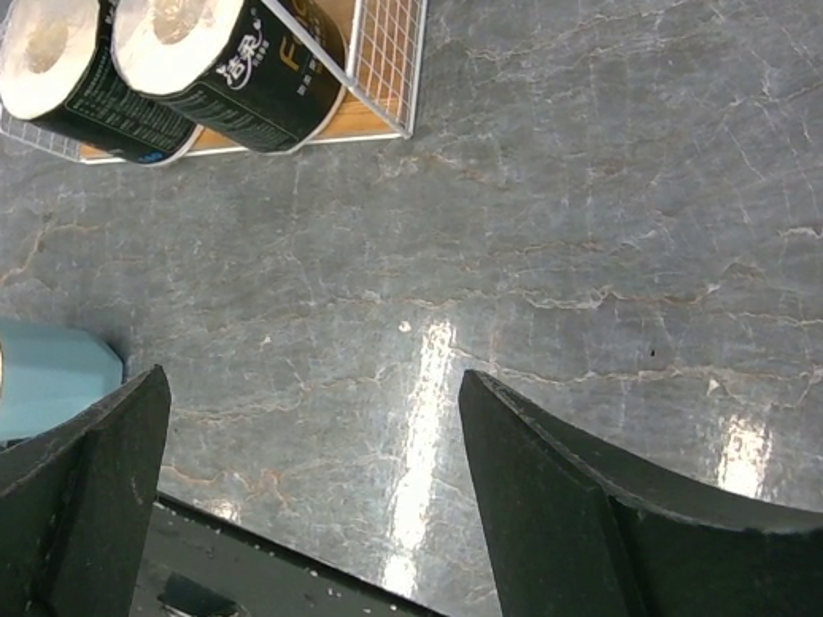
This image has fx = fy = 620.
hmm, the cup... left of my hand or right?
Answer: left
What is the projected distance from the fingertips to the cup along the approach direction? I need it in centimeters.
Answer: 12.7 cm
